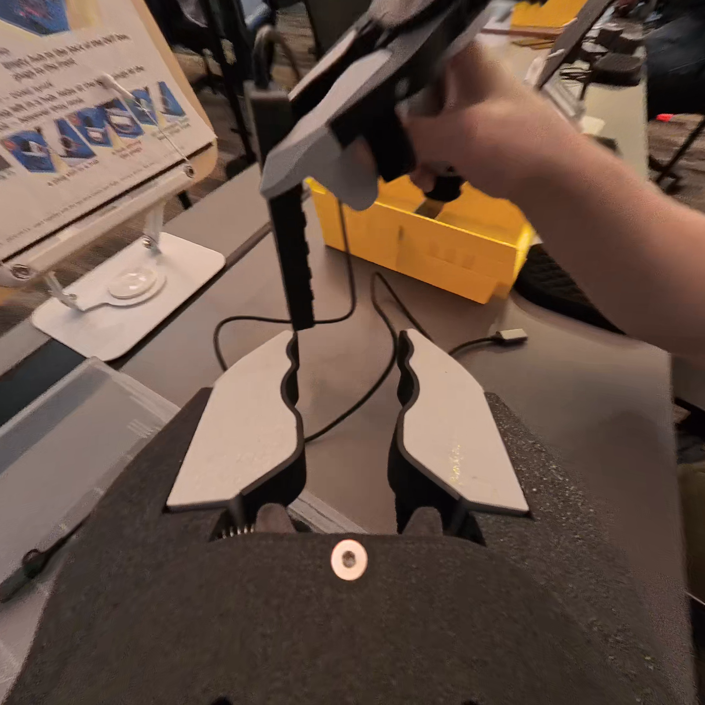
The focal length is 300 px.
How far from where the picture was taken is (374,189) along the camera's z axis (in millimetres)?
186

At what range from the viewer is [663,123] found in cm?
232.3

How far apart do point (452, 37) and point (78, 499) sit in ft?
1.410

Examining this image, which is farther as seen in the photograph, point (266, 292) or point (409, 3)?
point (266, 292)

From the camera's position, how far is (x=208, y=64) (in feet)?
8.530

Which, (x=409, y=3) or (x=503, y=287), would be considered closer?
(x=409, y=3)

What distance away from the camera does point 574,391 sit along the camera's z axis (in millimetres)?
331

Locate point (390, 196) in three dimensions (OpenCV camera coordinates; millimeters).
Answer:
(72, -295, 558)

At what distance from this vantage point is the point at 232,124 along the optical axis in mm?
2513

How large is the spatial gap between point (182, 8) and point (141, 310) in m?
3.209

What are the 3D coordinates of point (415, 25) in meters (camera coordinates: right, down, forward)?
(0.029, -0.148, 0.134)

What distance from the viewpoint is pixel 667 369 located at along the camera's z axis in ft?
1.130

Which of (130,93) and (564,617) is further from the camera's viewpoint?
(130,93)

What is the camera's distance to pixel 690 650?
214 mm

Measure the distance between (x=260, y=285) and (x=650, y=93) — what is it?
212.0 centimetres

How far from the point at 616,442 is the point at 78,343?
62.3 cm

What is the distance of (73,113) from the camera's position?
0.266m
